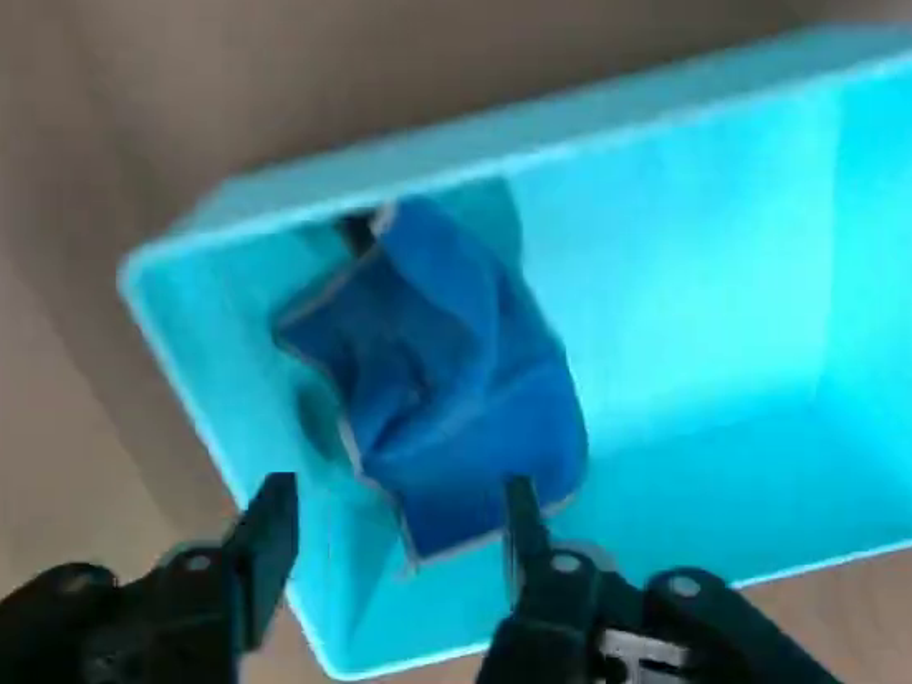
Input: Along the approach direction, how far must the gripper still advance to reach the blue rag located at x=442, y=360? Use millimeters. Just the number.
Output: 143
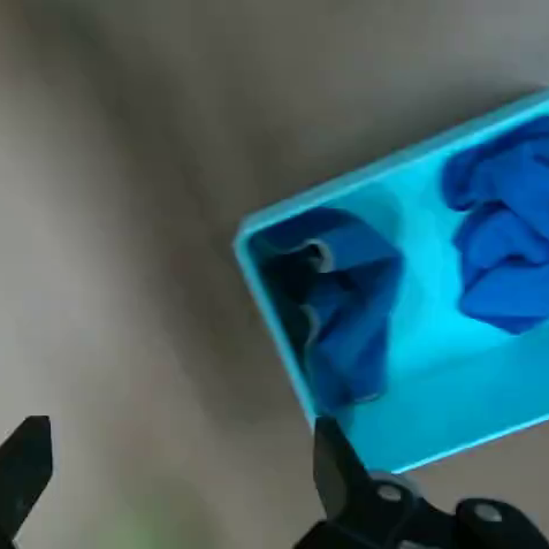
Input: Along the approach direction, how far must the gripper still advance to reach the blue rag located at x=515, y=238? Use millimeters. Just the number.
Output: 233
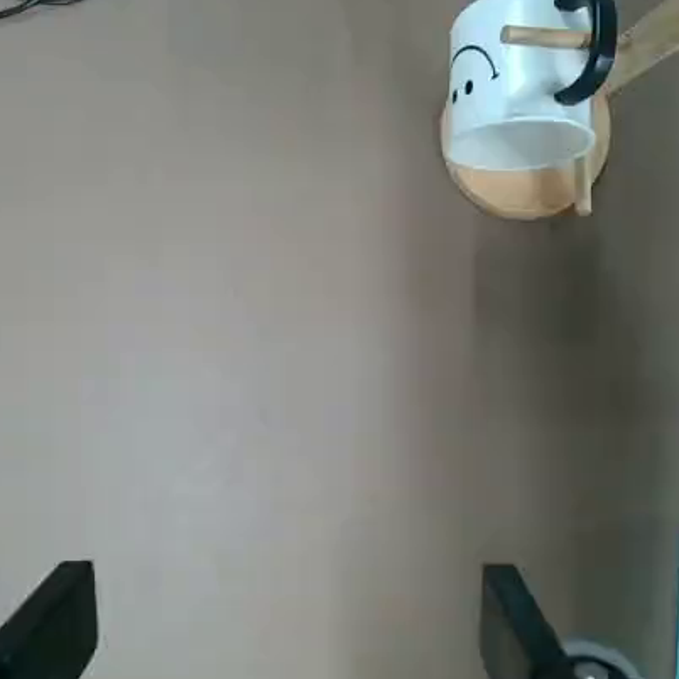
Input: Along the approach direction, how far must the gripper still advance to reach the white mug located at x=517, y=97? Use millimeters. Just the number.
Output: 250
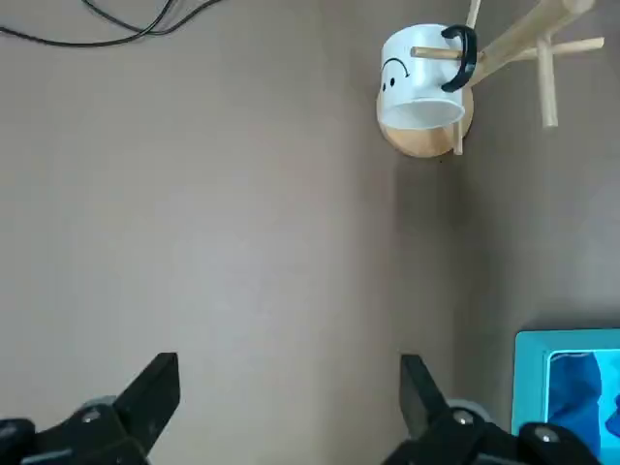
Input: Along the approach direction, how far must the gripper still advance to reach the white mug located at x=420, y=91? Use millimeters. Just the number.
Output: 251
